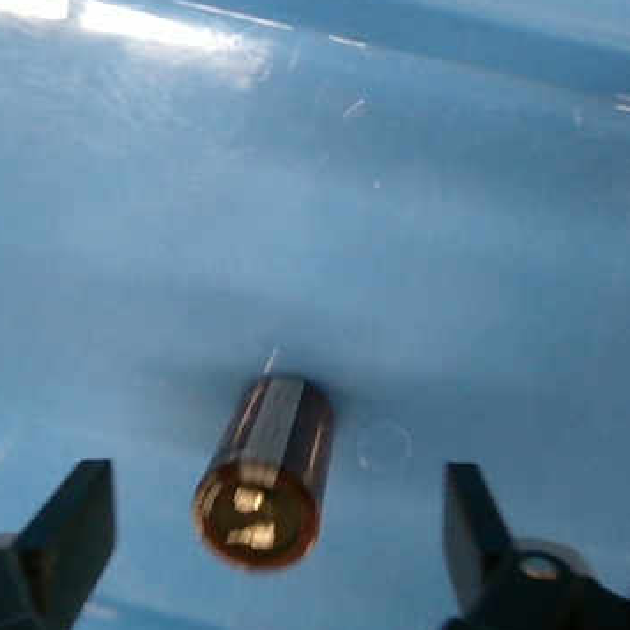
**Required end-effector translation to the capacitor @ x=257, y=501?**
left 0 cm; up 1 cm; back 1 cm

